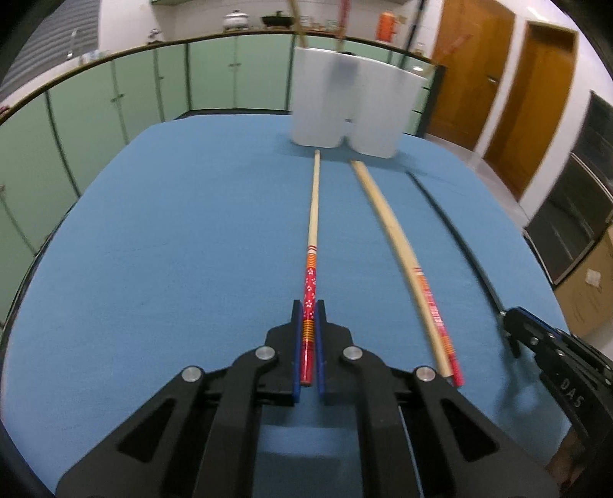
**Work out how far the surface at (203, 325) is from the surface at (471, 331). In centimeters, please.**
17.6 cm.

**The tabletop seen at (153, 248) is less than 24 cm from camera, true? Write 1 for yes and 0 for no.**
1

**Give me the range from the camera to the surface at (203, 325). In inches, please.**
4.6 in.

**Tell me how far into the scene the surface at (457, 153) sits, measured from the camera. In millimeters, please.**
1858 mm.

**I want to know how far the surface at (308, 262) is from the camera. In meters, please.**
0.152 m.

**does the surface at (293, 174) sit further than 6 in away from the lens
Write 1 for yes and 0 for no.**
1

